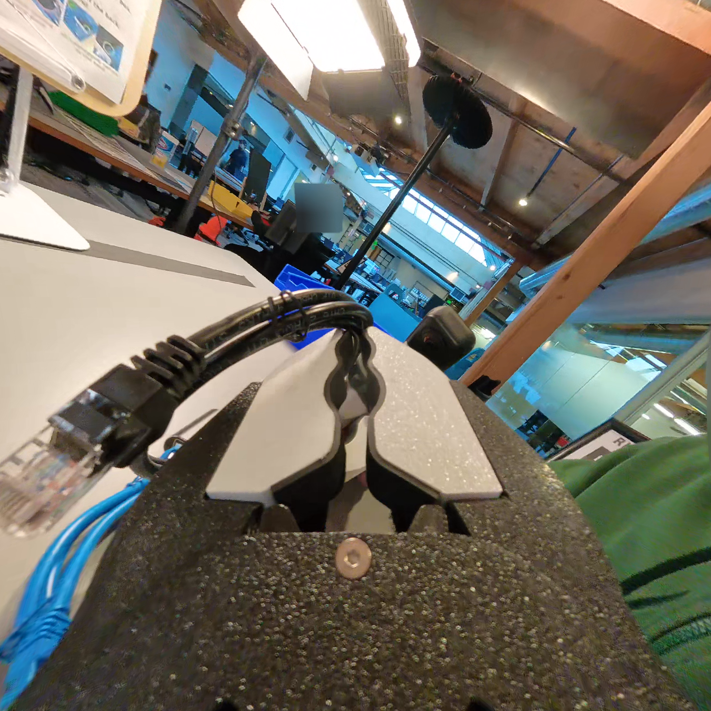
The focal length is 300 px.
Give me the range from the camera to the green sleeve at pixel 634,538. Report lengths in mm. Answer: 263
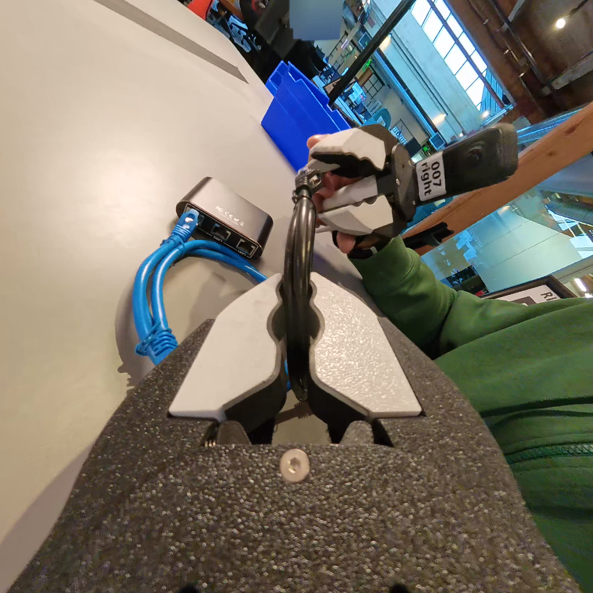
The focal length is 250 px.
Give me the range from the camera to the spot at 592,91. Report lengths in mm. Answer: 3418
